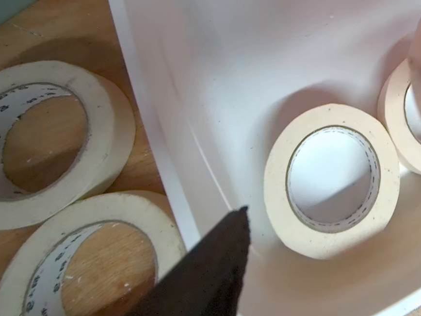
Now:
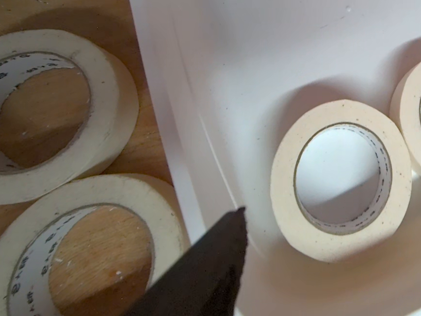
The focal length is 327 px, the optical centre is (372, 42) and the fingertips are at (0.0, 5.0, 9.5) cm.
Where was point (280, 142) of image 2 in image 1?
[271, 148]
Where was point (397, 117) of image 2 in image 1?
[383, 117]
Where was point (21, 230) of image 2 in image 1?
[31, 251]
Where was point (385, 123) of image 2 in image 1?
[371, 123]
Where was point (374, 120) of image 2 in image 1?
[360, 121]
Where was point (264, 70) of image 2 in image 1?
[253, 81]
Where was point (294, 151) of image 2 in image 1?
[284, 157]
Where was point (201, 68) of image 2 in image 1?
[190, 82]
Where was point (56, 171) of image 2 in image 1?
[60, 193]
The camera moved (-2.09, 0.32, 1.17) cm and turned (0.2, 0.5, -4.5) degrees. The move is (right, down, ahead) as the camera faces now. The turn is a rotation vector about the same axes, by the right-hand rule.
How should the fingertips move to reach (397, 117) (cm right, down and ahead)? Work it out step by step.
Same point in image 1: (383, 117)
Lens distortion: small
Without the rotation = (383, 117) rotated by (-0.2, -0.5, 4.5) degrees = (374, 119)
Disparity in x = 374 - 397 = -23 px
Pixels from centre = 374 - 372 = 2 px
Depth = (focal length · move right - pixels from centre · move ahead) / disparity = (327 · (-2.09) - 2 · 1.17) / (-23) = (-683.43 - 2.34) / (-23) = -685.77 / (-23) = 29.8 cm
Right of the camera ≈ 2.3 cm
Down from the camera ≈ 6.5 cm
Offset = (right, down, depth) - fingertips = (2.3, 6.5, 29.8) - (0.0, 5.0, 9.5) = (2.3, 1.5, 20.3) cm
Between the fingers? no
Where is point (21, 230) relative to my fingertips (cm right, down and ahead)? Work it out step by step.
Same point in image 1: (31, 251)
Lens distortion: small
Without the rotation = (31, 251) rotated by (-0.2, -0.5, 4.5) degrees = (9, 227)
Disparity in x = 9 - 21 = -12 px
Pixels from centre = 9 - 372 = -363 px
Depth = (focal length · move right - pixels from centre · move ahead) / disparity = (327 · (-2.09) - (-363) · 1.17) / (-12) = (-683.43 - (-424.71)) / (-12) = -258.72 / (-12) = 21.6 cm
Right of the camera ≈ -23.4 cm
Down from the camera ≈ 11.8 cm
Offset = (right, down, depth) - fingertips = (-23.4, 11.8, 21.6) - (0.0, 5.0, 9.5) = (-23.4, 6.8, 12.1) cm
Between the fingers? no
